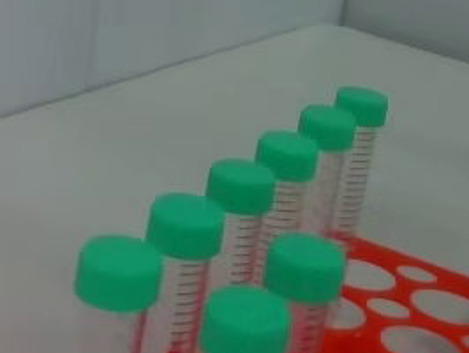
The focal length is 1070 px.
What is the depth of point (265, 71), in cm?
83.5
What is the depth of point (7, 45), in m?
0.632
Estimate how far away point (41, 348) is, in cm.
43.2
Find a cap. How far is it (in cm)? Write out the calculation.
Location: (245, 323)
Edge pixels: (202, 320), (287, 336)
Apparent size = √((287 − 202)² + (336 − 320)²) = 86 px
True size ≈ 2.0 cm
Depth = focal length × true size / apparent size = 1070 × 2.0 / 86 = 24.9 cm
